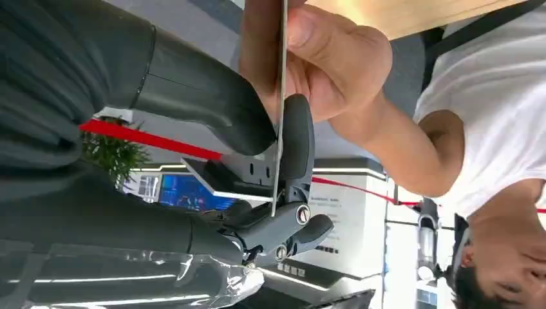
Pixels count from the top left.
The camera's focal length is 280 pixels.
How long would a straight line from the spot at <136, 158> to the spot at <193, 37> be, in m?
1.29 m
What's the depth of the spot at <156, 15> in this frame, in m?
1.55 m
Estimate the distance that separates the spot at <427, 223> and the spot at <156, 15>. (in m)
1.91 m
